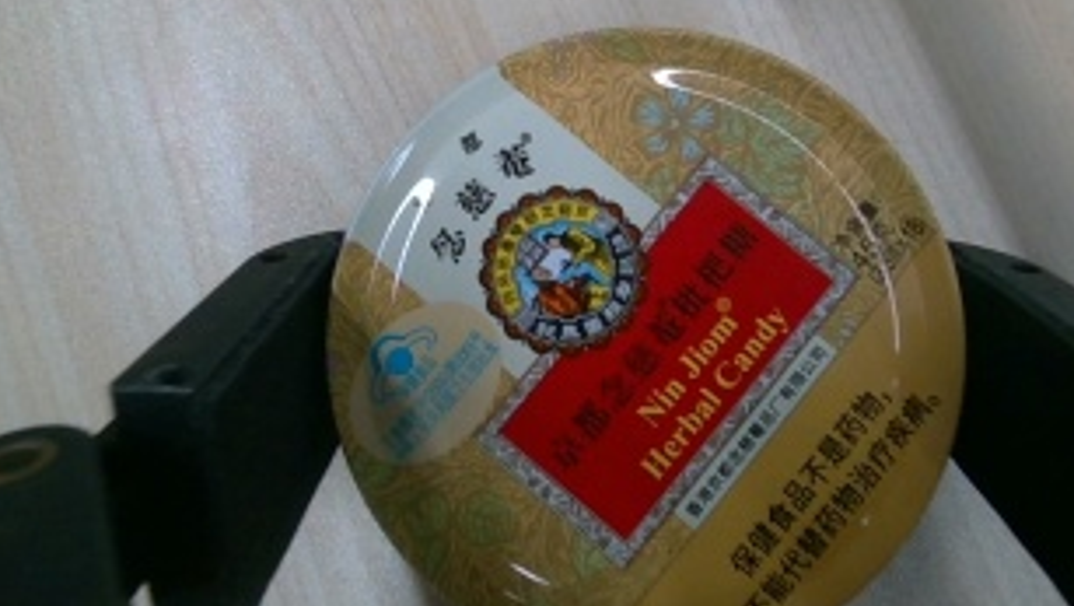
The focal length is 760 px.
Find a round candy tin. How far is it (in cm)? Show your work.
Pixel: (645, 338)
Edge pixels: (334, 336), (960, 336)
Size in pixels = 960 - 334 = 626 px
True size ≈ 6.0 cm
Depth = focal length * true size / size in pixels = 760 * 6.0 / 626 = 7.3 cm
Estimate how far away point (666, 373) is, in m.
0.071
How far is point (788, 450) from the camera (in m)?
0.070
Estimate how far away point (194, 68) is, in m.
0.112
